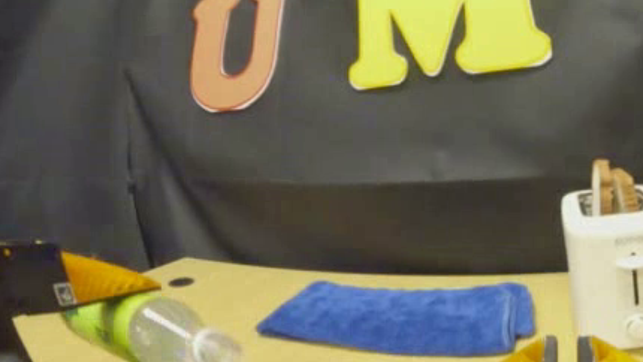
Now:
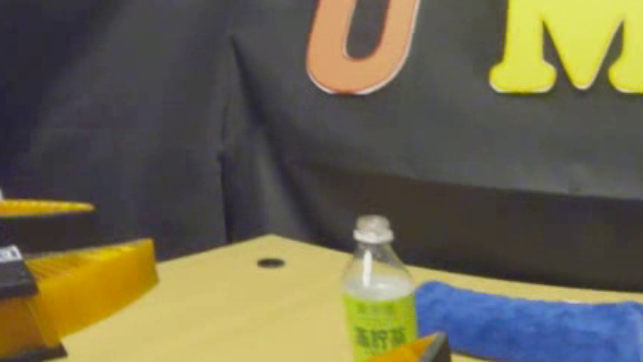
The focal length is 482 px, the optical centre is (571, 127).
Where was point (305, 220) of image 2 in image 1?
[215, 239]
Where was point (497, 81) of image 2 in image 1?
[355, 79]
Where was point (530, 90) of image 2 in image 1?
[386, 84]
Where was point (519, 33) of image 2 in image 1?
[371, 29]
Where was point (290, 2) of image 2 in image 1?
[173, 28]
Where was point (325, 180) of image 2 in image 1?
[221, 197]
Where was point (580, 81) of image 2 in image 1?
[431, 68]
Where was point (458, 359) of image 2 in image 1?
[330, 353]
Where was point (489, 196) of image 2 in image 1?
[362, 193]
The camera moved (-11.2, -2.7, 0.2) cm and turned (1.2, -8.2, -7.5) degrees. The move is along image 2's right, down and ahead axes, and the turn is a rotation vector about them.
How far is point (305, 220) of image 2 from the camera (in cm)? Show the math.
Match in image 1: (215, 239)
Lens distortion: too large to triangulate
Estimated depth ≈ 87.4 cm
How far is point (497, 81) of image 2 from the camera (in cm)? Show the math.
Match in image 1: (355, 79)
Lens distortion: too large to triangulate
Estimated depth ≈ 75.8 cm
